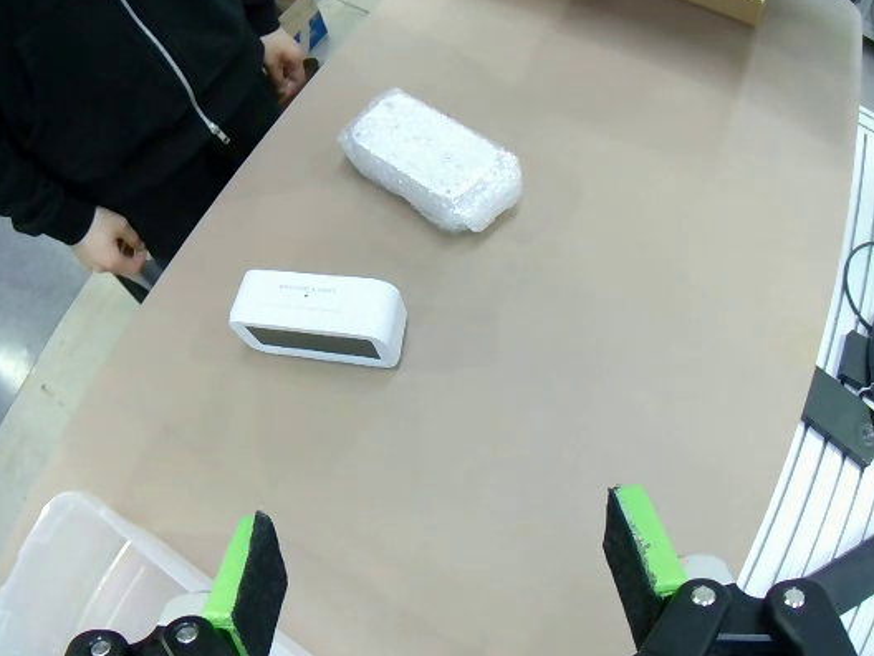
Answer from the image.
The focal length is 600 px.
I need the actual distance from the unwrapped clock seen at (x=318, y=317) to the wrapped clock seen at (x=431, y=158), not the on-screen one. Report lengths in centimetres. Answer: approx 17.7 cm
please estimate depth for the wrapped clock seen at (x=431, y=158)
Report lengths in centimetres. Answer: Close to 50.8 cm.
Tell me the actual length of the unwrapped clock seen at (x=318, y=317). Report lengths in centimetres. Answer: Maybe 14.1 cm.
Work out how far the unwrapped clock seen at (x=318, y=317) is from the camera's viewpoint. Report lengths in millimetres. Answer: The depth is 450 mm.
